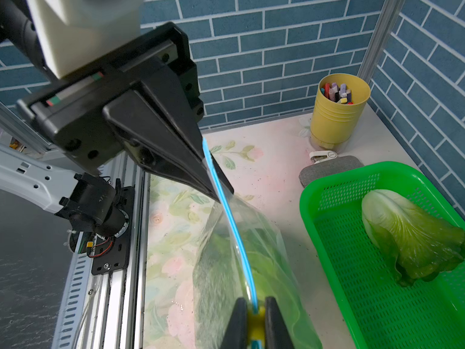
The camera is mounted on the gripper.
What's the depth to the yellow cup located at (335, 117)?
Around 46.9 cm

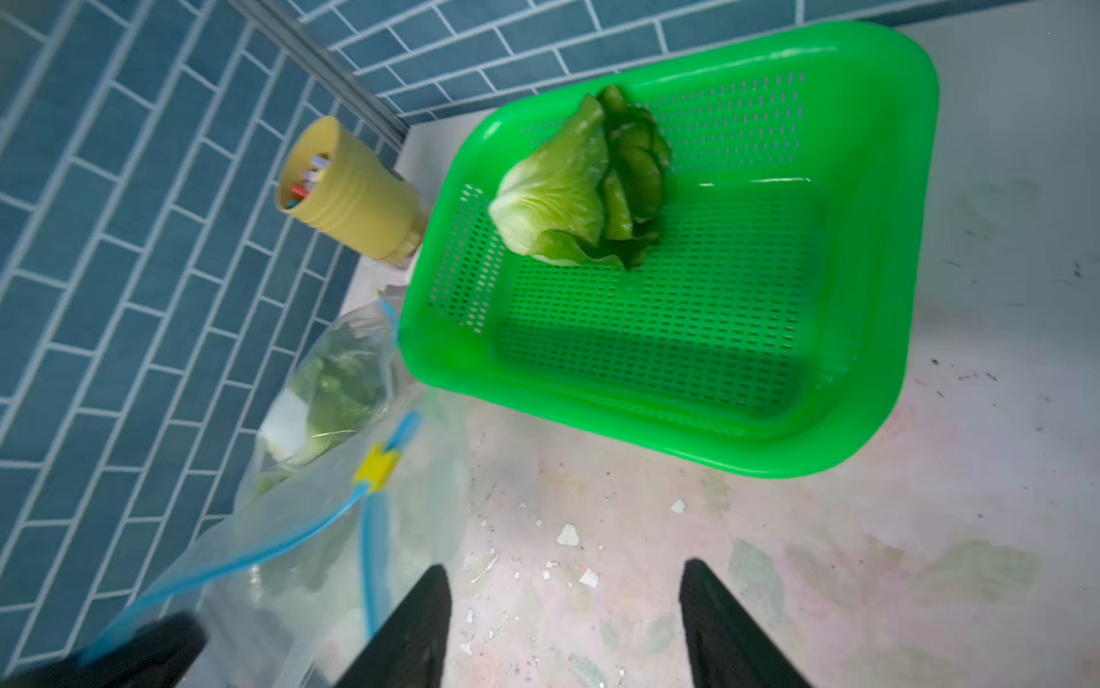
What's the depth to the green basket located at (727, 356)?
Around 31.1 cm

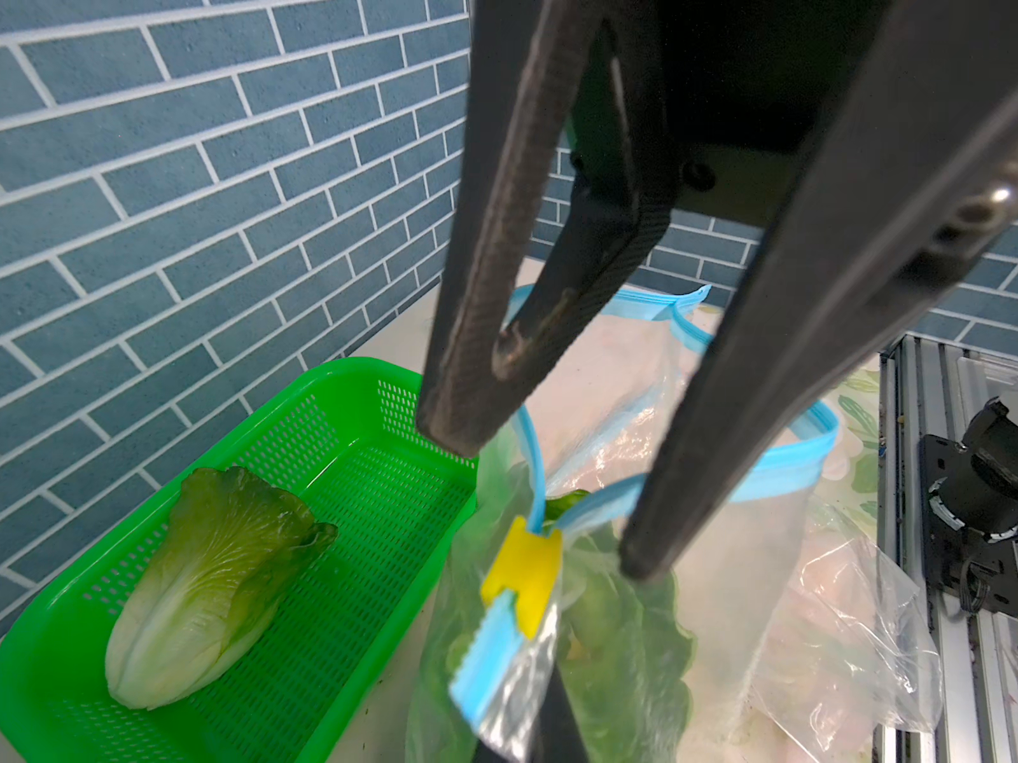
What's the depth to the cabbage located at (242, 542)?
Around 34.3 cm

